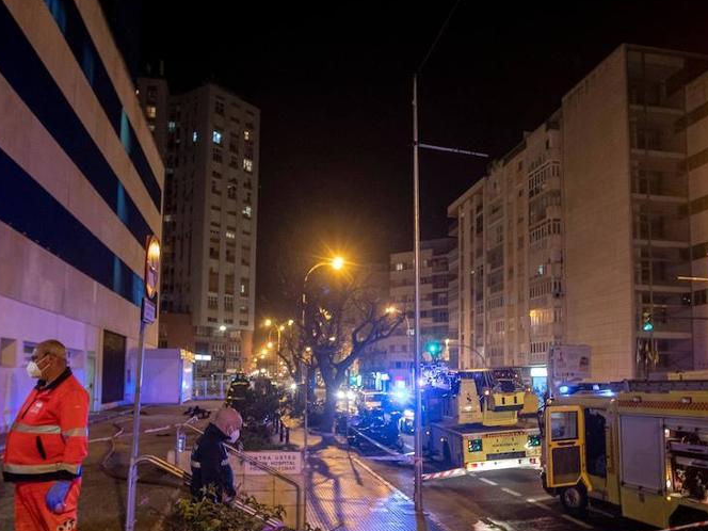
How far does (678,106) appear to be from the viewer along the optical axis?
4510 centimetres

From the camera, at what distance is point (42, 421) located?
4419mm

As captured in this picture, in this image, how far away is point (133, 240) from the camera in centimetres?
3747

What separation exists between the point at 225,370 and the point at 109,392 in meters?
45.6

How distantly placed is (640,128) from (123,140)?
35.1 m

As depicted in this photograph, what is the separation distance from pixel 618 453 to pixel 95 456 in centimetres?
1117

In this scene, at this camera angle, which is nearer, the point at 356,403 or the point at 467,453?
the point at 467,453

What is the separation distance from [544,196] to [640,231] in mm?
12360

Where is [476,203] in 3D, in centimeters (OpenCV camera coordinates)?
(1446, -718, 7251)

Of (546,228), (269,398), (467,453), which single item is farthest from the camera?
(546,228)

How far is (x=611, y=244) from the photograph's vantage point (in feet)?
145

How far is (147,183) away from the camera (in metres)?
41.9

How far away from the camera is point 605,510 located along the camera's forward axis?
970cm

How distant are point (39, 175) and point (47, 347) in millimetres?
17941

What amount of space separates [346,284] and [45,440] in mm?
26546

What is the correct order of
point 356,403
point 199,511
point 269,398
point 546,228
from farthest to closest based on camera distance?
1. point 546,228
2. point 356,403
3. point 269,398
4. point 199,511

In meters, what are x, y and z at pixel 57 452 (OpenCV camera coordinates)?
(-2.14, 1.36, 4.38)

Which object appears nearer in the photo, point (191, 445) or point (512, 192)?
point (191, 445)

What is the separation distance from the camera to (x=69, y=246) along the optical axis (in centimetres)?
2435

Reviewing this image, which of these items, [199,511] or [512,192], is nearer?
[199,511]

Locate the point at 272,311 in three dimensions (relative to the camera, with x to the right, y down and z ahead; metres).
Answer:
(-4.72, 2.78, 35.67)

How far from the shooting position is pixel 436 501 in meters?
11.6

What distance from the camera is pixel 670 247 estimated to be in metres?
43.1
